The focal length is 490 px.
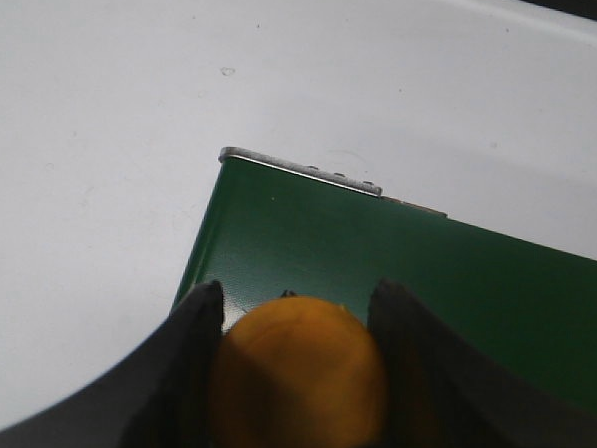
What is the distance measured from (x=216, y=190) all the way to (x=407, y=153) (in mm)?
139

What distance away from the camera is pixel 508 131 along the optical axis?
0.325 metres

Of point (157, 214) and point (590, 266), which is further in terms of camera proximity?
point (157, 214)

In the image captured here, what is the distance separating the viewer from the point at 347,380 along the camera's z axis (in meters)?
0.104

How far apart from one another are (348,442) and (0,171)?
11.28 inches

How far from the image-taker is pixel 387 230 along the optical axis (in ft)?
0.763

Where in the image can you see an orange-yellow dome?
[299, 372]

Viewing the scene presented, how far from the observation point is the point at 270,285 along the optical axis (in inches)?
8.83

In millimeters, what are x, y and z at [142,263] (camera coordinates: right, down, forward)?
(-92, 23, 291)

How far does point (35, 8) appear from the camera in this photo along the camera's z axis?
1.079 feet

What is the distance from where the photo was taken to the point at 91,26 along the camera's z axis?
32.7cm

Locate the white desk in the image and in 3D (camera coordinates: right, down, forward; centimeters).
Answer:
(94,137), at (-12.9, -5.5, 30.8)

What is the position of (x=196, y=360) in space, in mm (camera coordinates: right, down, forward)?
(-20, 27, 98)

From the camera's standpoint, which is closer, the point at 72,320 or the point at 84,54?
the point at 72,320

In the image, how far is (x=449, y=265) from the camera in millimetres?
230

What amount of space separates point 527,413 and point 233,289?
0.166 m

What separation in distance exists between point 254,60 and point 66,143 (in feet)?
0.433

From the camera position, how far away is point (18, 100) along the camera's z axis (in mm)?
311

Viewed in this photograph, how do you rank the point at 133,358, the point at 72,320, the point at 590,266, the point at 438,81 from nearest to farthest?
the point at 133,358, the point at 590,266, the point at 72,320, the point at 438,81
